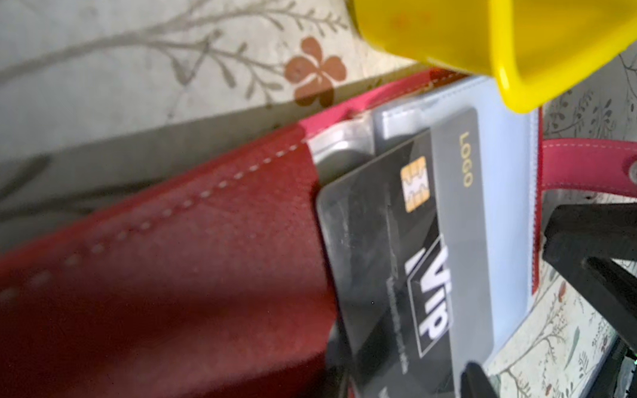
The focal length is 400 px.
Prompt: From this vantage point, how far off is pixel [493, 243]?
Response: ~12.5 cm

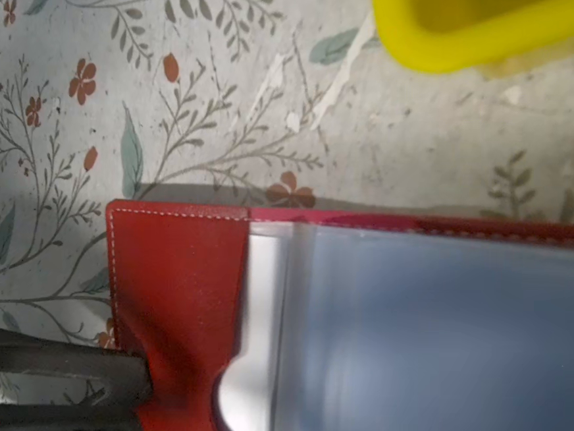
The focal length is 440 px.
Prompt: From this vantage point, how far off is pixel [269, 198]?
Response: ~12.9 cm

